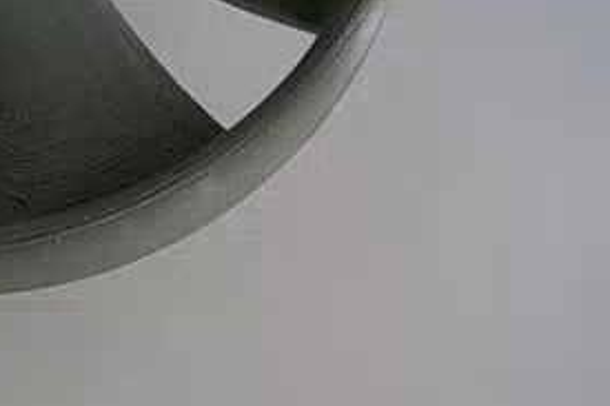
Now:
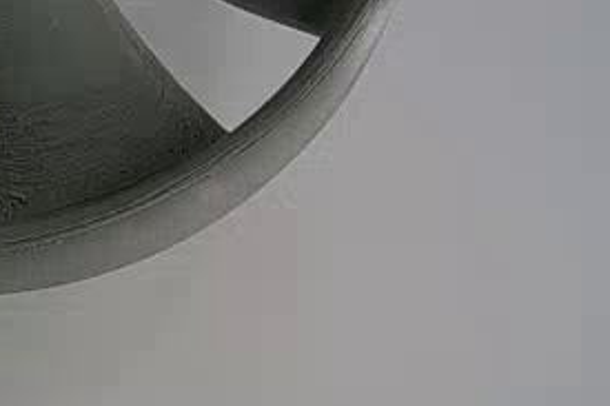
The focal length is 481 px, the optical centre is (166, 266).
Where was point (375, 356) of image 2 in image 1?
[263, 350]
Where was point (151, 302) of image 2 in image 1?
[102, 311]
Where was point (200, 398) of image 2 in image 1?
[137, 382]
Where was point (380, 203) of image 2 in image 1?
[268, 241]
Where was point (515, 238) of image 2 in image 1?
[360, 267]
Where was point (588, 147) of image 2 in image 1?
[410, 205]
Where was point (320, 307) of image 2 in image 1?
[224, 315]
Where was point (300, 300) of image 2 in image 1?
[210, 310]
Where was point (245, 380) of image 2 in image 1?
[170, 368]
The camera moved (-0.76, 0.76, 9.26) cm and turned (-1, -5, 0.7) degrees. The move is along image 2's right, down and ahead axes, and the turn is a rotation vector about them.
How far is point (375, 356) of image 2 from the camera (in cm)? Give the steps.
Match in image 1: (263, 350)
Lens distortion: small
Without the rotation = (263, 350) rotated by (1, 5, -0.7) degrees = (308, 342)
Disparity in x = 308 − 375 = -67 px
Pixels from centre = 308 − 166 = 142 px
Depth = (focal length × move right − pixels from centre × move ahead) / disparity = (481 × (-0.76) − 142 × 9.26) / (-67) = (-365.56 − 1314.92) / (-67) = -1680.48 / (-67) = 25.1 cm
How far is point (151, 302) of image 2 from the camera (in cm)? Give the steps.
Match in image 1: (102, 311)
Lens distortion: small
Without the rotation = (102, 311) rotated by (1, 5, -0.7) degrees = (145, 303)
Disparity in x = 145 − 151 = -6 px, too small to triangulate
Depth ≈ 25.5 cm
